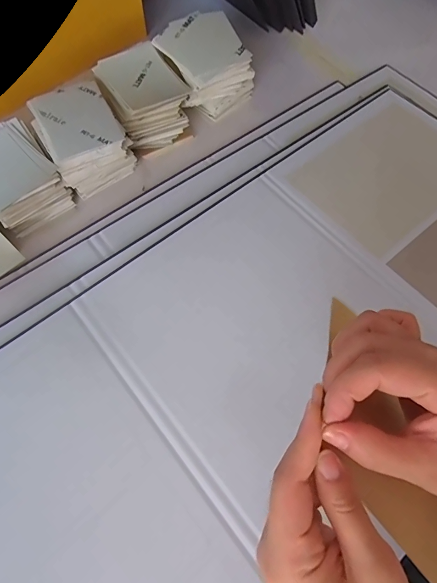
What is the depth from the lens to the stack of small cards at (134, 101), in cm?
50.1
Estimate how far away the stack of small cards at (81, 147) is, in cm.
47.0
